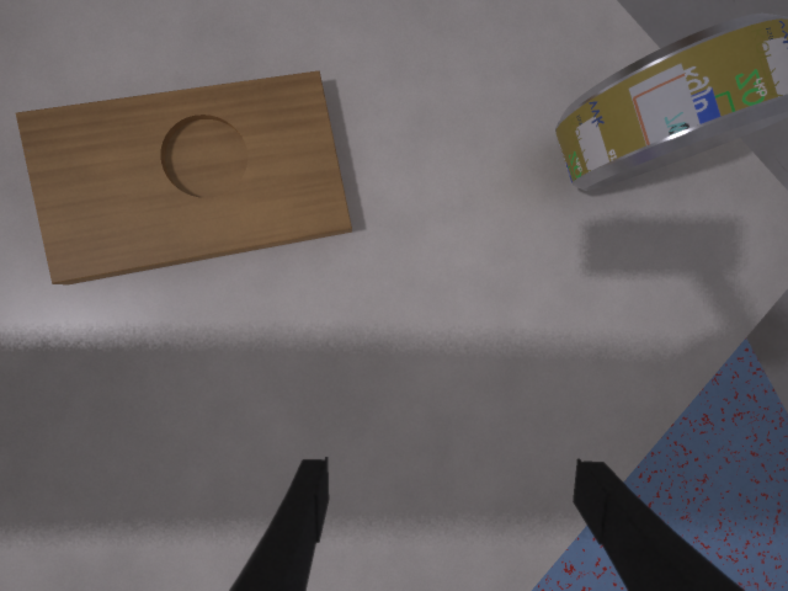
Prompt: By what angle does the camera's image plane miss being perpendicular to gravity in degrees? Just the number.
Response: 7

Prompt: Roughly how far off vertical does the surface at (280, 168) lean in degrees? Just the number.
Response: 90

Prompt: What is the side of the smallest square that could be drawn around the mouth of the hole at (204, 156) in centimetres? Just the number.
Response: 4

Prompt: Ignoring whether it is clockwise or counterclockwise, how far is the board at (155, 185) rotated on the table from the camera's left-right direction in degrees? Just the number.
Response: 12

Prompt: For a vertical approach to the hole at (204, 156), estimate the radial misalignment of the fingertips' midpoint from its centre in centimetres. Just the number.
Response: 14

